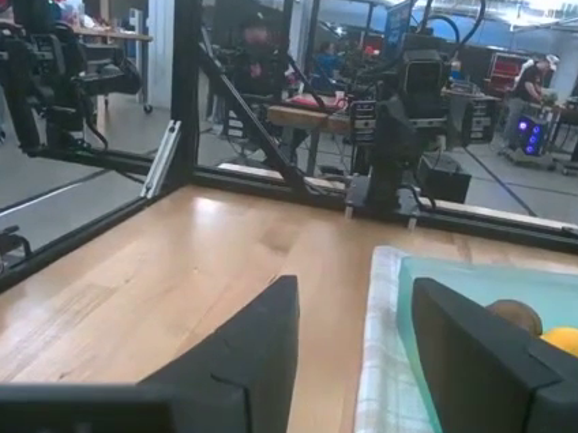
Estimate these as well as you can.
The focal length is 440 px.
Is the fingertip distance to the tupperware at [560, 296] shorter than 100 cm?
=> yes
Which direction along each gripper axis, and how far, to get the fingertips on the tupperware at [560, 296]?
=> right by 24.9 cm, down by 16.7 cm, forward by 30.5 cm
